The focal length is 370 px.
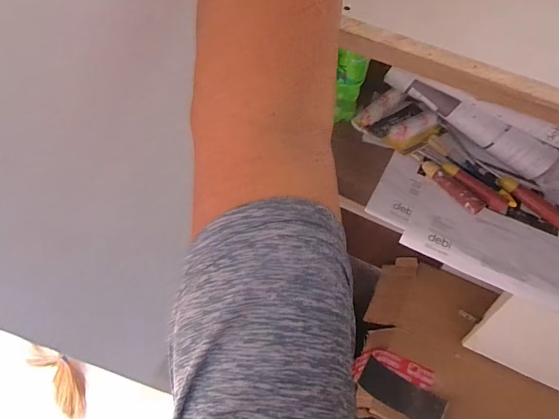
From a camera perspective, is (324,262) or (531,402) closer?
(324,262)

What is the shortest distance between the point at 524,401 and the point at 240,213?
4.173 ft

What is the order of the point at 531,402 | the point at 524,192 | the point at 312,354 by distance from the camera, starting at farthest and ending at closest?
the point at 531,402
the point at 524,192
the point at 312,354

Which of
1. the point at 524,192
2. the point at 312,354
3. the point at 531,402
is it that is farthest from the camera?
the point at 531,402

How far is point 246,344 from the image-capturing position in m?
0.156

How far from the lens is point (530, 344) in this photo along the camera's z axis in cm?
104.5

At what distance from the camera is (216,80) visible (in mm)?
173

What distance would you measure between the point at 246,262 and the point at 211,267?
1.7 centimetres

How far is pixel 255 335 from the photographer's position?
15.6 cm

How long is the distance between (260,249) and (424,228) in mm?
505

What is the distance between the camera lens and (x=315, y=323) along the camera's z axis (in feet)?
0.525

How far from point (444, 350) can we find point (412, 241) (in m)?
0.689

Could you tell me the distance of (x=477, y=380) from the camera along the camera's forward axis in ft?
3.531

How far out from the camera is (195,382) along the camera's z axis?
0.161m

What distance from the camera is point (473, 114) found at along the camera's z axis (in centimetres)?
64.0

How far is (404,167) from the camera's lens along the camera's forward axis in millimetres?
665

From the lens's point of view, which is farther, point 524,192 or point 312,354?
point 524,192

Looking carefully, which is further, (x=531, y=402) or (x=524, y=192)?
(x=531, y=402)

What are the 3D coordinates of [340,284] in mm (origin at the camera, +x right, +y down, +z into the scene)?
(29, 36, 173)

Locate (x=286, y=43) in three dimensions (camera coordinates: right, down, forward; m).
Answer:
(0.003, -0.079, 0.174)

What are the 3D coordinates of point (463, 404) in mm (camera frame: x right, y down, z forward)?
(536, 570, 1066)

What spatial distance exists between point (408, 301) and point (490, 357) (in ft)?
0.873

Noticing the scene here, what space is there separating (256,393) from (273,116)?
0.122 m
